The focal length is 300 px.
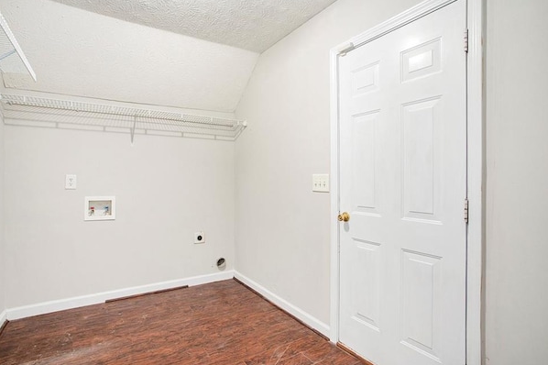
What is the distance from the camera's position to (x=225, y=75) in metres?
2.95

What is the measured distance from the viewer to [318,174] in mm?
2149

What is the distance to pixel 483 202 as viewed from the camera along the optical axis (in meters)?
1.31

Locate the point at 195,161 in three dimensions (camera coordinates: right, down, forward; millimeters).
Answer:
(-840, -222, 3146)

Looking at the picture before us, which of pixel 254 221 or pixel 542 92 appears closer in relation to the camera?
pixel 542 92

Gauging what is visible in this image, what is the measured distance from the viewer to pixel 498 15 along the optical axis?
4.11ft

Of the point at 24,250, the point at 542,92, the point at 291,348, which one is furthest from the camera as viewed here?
the point at 24,250

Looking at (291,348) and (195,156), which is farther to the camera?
(195,156)

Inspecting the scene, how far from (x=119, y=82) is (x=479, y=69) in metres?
2.68

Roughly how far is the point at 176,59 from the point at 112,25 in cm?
55

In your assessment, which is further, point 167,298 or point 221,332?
point 167,298

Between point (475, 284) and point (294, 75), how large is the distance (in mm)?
1849

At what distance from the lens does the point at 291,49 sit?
2.43 metres

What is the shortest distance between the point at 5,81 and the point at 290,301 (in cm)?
288

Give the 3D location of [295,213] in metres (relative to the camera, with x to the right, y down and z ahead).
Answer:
(0.17, 0.25, 2.41)

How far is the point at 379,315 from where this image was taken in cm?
175

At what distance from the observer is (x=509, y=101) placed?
1225 millimetres

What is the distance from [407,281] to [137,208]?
2.40 meters

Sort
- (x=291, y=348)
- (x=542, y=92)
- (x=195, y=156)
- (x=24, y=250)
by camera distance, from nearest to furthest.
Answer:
(x=542, y=92), (x=291, y=348), (x=24, y=250), (x=195, y=156)

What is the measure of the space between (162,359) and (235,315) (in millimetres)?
698

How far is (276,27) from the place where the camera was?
2356 mm

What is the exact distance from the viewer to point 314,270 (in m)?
2.21

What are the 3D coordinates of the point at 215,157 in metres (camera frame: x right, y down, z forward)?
(-0.65, -0.28, 3.27)
